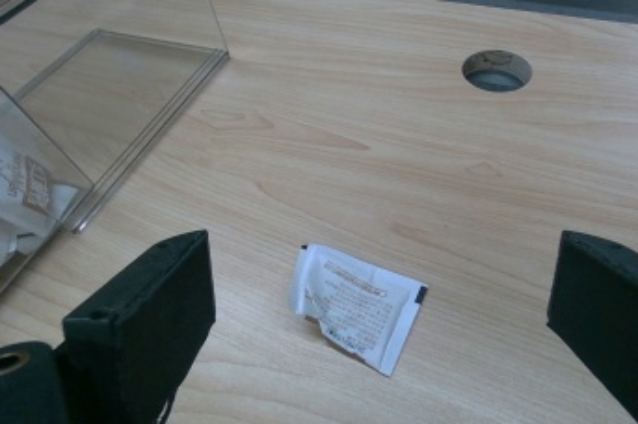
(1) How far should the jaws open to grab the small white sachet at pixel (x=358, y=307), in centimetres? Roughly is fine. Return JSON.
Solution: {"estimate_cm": 6}
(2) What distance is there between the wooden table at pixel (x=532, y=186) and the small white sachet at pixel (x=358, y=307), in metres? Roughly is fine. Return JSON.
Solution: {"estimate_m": 0.13}
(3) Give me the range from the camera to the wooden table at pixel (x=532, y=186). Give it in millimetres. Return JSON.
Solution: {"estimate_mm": 236}
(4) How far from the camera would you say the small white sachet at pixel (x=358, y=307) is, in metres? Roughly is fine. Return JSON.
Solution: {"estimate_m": 0.20}
